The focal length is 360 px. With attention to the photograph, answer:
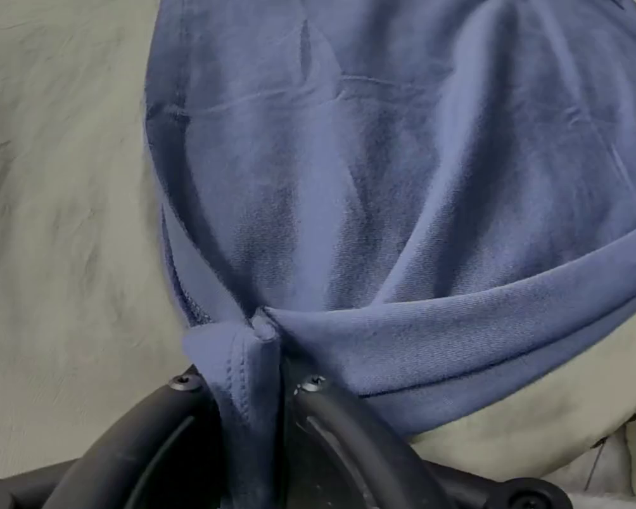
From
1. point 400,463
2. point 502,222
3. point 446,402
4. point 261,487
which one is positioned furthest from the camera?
point 502,222

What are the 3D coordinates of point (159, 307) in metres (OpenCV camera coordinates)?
(-0.052, 0.019, 0.113)

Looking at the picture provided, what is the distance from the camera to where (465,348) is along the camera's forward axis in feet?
0.370

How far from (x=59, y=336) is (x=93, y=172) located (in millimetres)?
71

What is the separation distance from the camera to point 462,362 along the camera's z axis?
0.113m

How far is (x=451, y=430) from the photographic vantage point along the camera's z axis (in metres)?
0.110

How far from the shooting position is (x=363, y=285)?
0.120m

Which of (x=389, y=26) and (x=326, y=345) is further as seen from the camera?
(x=389, y=26)

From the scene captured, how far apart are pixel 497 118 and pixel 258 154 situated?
11.5 centimetres

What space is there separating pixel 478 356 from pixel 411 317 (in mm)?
30

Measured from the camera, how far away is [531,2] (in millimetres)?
243

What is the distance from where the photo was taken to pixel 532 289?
0.389ft

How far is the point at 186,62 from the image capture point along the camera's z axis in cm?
15.8

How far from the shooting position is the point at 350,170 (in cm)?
13.3

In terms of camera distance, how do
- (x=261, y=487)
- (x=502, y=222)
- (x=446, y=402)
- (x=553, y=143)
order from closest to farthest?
(x=261, y=487), (x=446, y=402), (x=502, y=222), (x=553, y=143)

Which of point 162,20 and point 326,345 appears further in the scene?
point 162,20

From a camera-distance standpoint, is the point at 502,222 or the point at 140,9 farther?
the point at 140,9

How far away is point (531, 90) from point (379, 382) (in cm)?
17.6

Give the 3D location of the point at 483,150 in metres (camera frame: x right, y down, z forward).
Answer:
(0.073, -0.042, 0.143)

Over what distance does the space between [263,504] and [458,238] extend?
10.9 centimetres

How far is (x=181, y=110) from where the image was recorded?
145 millimetres

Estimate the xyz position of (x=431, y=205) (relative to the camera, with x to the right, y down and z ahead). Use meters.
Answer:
(0.043, -0.018, 0.132)

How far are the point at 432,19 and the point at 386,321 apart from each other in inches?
7.89
